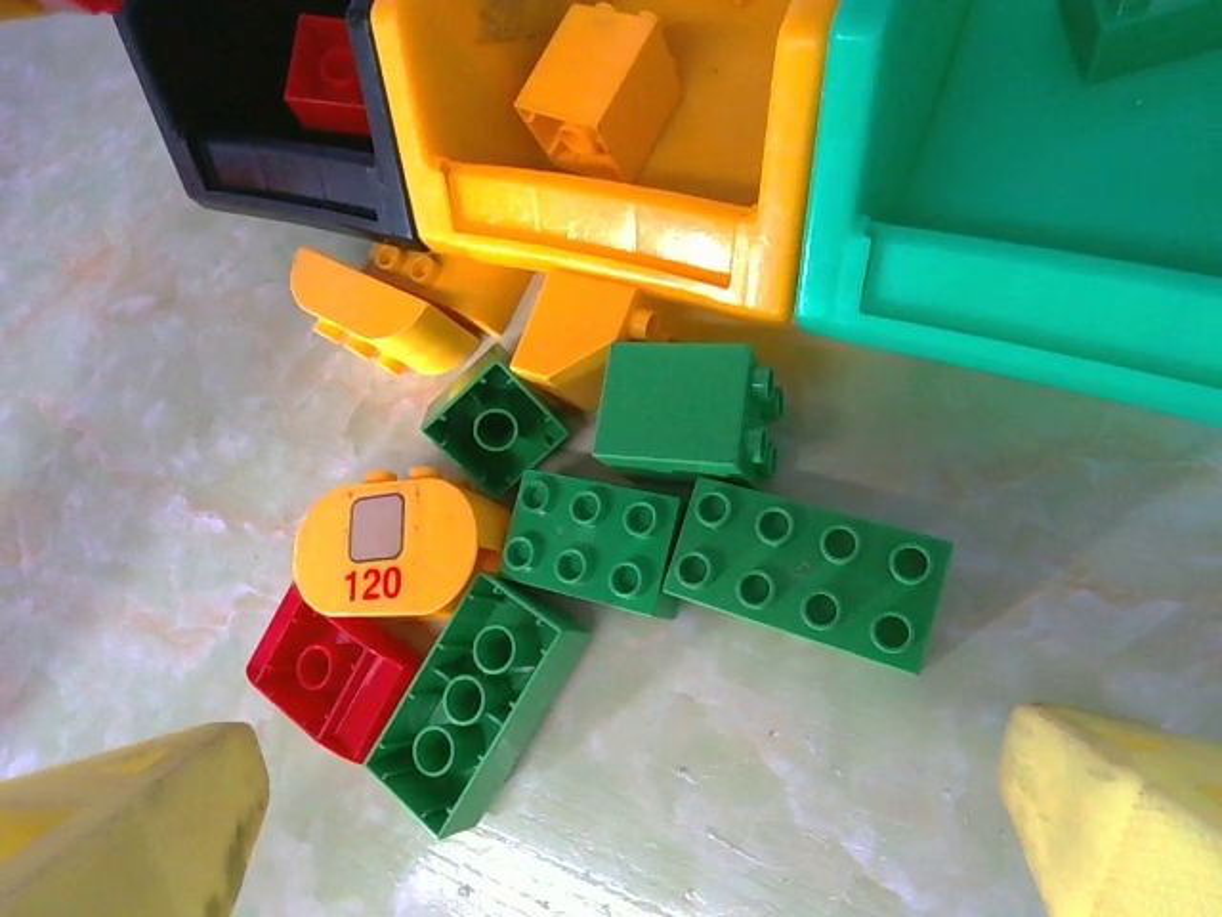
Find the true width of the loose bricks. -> 3.1 cm
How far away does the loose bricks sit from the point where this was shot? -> 19.9 cm
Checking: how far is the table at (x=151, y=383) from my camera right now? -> 31.3 cm
